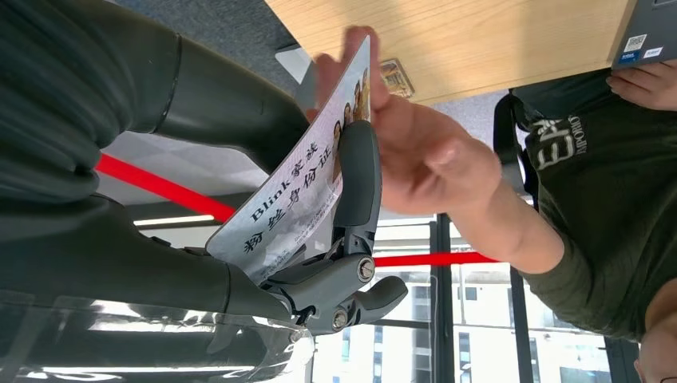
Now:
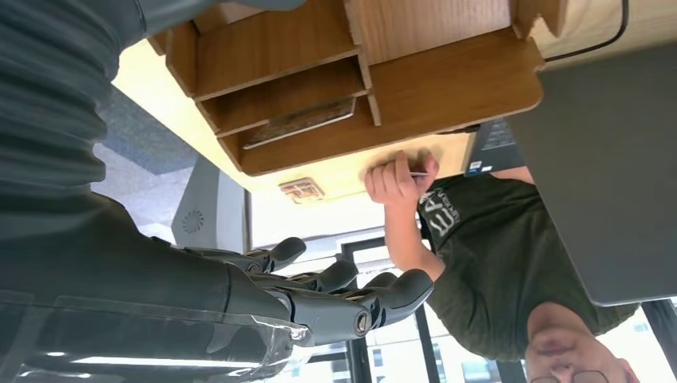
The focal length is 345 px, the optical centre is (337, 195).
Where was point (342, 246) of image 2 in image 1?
[438, 215]
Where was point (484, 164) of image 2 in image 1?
[649, 43]
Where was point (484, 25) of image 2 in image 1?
out of view
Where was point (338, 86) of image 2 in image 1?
out of view
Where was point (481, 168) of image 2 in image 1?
[644, 52]
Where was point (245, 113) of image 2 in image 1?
out of view
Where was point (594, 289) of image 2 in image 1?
out of view
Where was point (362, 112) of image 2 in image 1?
out of view
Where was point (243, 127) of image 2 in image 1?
out of view
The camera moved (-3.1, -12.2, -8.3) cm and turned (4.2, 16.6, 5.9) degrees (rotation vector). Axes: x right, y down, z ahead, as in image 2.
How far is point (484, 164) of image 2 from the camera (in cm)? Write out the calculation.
In image 1: (649, 43)
Lens distortion: small
With the camera's turn undone = (649, 43) rotated by (-4.2, -16.6, -5.9) degrees = (485, 75)
Parallax in y = 75 - 164 = -89 px
Pixels from centre = 75 - 195 = -120 px
Depth = (focal length * move down - pixels from centre * move ahead) / parallax = (345 * (-12.2) - (-120) * (-8.3)) / (-89) = (-4209 - 996) / (-89) = -5205 / (-89) = 58.5 cm
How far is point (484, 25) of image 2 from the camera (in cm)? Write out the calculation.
In image 1: out of view, so can't triangulate
Depth by eye ≈ 21.9 cm
